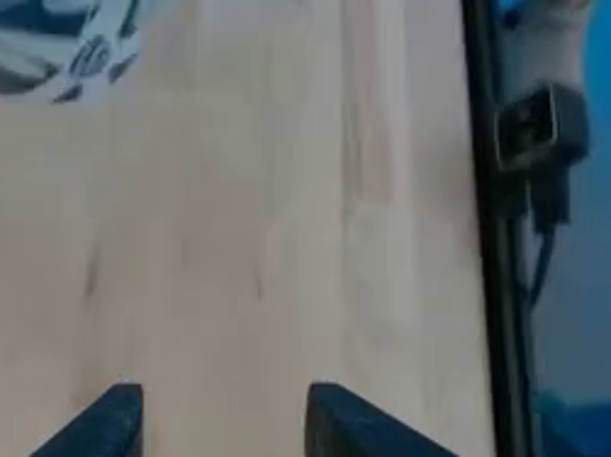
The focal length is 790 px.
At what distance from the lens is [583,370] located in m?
1.78

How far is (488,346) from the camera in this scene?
48.1 centimetres

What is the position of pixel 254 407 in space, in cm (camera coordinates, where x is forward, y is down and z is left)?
(39.0, 8.9, 2.6)

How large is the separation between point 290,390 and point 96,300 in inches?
4.32

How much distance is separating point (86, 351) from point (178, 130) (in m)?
0.14

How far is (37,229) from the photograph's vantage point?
1.210 feet

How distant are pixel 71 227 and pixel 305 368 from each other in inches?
5.53

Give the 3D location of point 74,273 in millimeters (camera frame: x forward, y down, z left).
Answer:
(370, 22, 112)

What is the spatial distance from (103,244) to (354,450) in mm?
315

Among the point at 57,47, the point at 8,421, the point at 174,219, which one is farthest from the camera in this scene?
the point at 174,219

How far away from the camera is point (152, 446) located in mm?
356

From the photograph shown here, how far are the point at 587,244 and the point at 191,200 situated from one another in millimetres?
1674

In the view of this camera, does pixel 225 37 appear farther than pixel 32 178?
Yes

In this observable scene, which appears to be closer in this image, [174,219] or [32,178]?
[32,178]

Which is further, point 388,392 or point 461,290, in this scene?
point 461,290

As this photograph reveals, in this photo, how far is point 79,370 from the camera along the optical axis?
0.35 metres

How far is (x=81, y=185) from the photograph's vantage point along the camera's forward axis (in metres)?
0.39

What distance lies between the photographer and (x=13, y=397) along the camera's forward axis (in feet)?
1.09

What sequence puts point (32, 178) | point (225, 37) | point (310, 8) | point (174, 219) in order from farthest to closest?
point (310, 8)
point (225, 37)
point (174, 219)
point (32, 178)

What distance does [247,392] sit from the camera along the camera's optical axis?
39.1 cm

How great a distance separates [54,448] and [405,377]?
1.237 ft

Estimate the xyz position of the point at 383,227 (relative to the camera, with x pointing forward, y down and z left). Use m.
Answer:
(0.476, 0.000, -0.043)

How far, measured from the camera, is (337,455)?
9.3 cm
